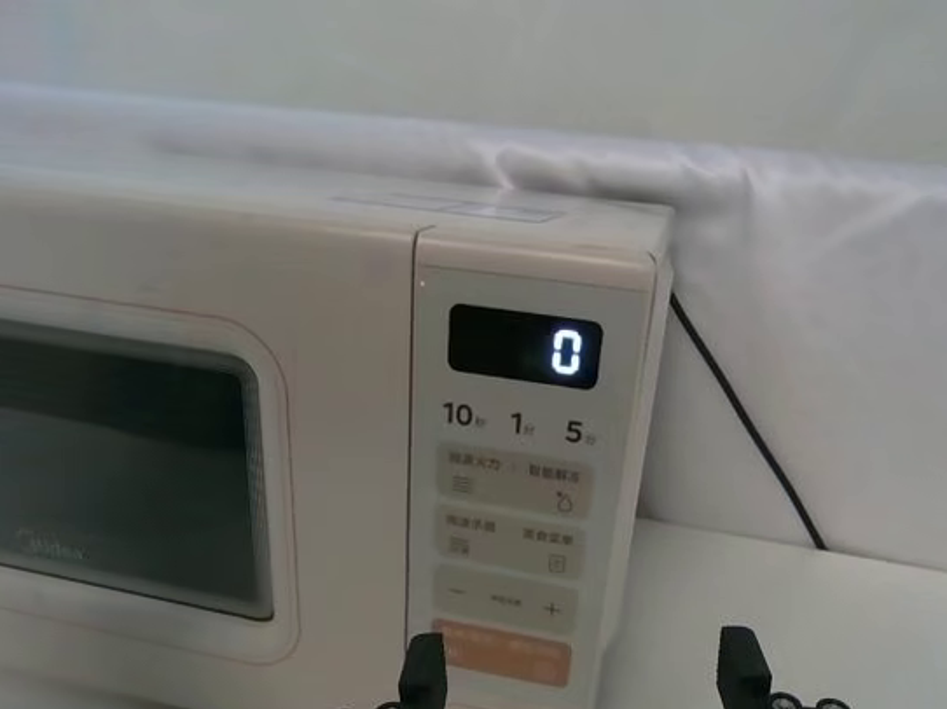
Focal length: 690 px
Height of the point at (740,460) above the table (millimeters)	66
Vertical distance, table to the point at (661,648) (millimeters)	0
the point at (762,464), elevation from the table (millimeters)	65
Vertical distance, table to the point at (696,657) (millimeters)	0
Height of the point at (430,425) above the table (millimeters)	186
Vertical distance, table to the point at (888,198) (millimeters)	273
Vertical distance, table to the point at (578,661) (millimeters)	95
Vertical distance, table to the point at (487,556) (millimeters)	136
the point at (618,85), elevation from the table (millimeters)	330
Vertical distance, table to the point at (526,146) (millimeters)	280
